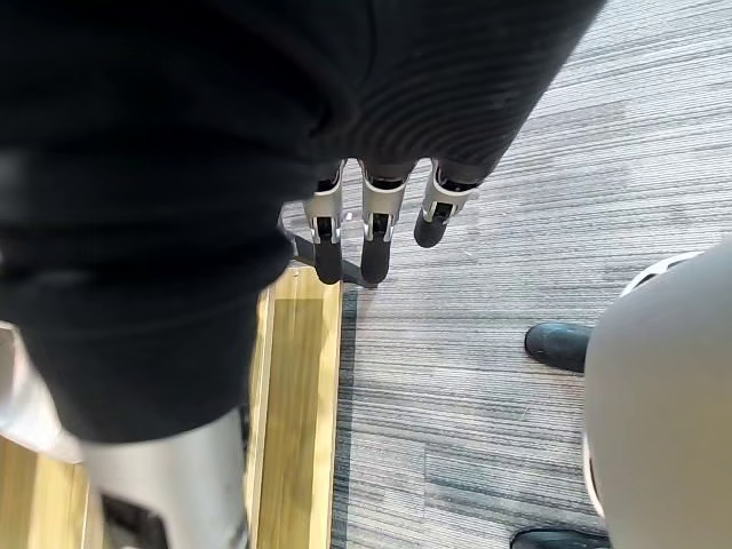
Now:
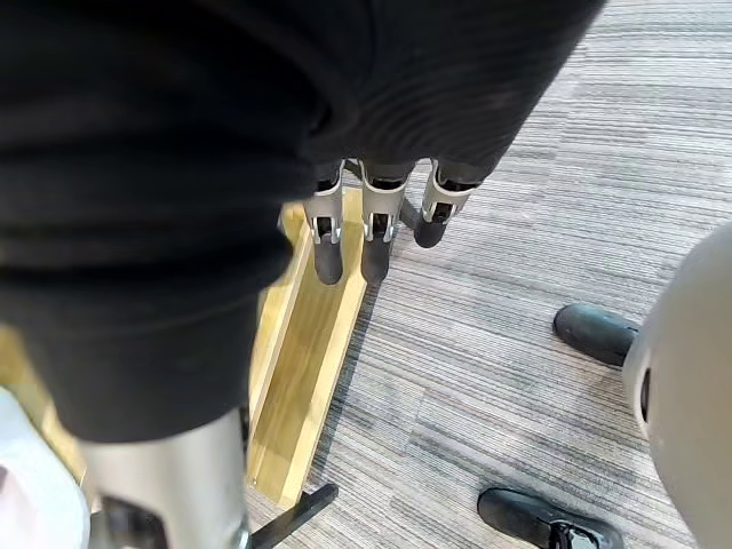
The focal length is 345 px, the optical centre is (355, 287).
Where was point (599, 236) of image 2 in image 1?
[540, 256]
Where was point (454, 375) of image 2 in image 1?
[449, 422]
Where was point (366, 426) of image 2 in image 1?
[377, 499]
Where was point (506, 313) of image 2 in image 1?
[479, 348]
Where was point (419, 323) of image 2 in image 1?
[400, 377]
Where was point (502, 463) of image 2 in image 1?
[522, 502]
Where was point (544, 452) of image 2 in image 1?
[559, 479]
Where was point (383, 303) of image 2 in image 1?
[362, 366]
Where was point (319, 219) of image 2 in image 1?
on the gripper
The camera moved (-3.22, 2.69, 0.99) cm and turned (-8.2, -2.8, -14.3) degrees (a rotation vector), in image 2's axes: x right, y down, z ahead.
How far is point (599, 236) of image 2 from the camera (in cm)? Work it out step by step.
In image 1: (540, 256)
Lens distortion: small
Corrected for the turn = (540, 256) rotated by (8.2, 2.8, 14.3) degrees = (573, 256)
Shift in x = 573 - 599 = -26 px
Pixels from centre = 573 - 355 = 218 px
Depth = (focal length * move right - pixels from centre * move ahead) / shift = (345 * (-3.22) - 218 * 0.99) / (-26) = (-1110.9 - 215.82) / (-26) = -1326.72 / (-26) = 51.0 cm
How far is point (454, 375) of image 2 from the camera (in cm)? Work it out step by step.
In image 1: (449, 422)
Lens distortion: small
Corrected for the turn = (449, 422) rotated by (8.2, 2.8, 14.3) degrees = (433, 389)
Shift in x = 433 - 454 = -21 px
Pixels from centre = 433 - 355 = 78 px
Depth = (focal length * move right - pixels from centre * move ahead) / shift = (345 * (-3.22) - 78 * 0.99) / (-21) = (-1110.9 - 77.22) / (-21) = -1188.12 / (-21) = 56.6 cm
